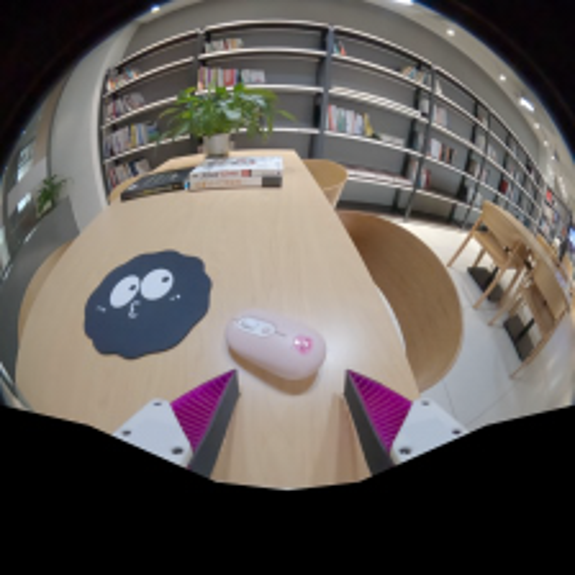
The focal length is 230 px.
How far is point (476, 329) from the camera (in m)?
1.197
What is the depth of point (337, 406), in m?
0.187
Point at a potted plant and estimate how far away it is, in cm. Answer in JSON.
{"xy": [211, 114], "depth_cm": 52.1}
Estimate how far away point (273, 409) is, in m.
0.183
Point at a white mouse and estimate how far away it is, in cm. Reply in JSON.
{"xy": [283, 345], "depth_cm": 19.5}
